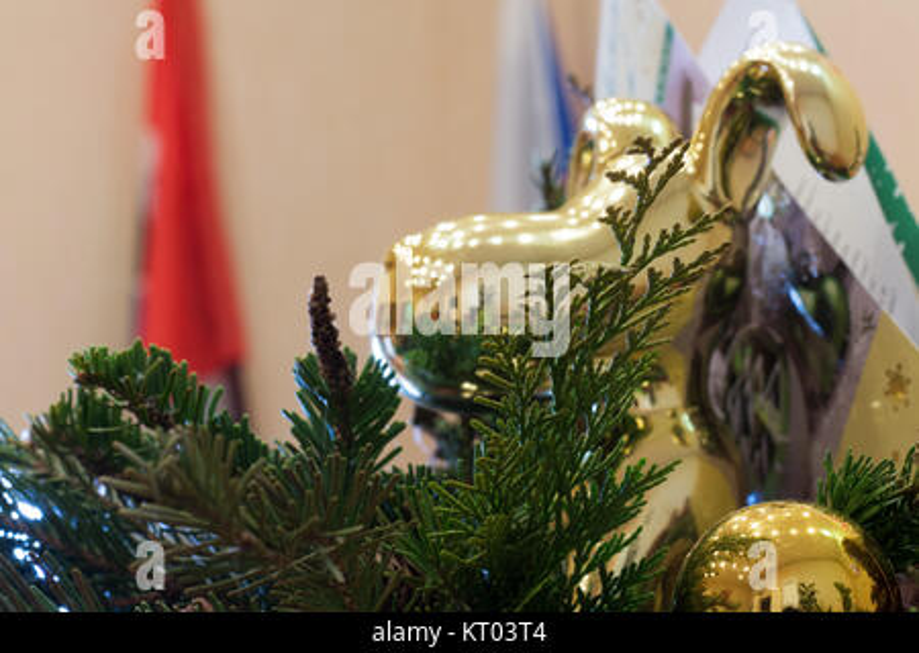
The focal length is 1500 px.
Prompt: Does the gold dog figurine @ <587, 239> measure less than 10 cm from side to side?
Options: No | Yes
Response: No

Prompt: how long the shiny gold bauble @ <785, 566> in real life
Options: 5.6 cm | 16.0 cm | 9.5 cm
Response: 5.6 cm

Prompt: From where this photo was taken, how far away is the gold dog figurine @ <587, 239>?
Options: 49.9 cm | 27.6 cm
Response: 49.9 cm

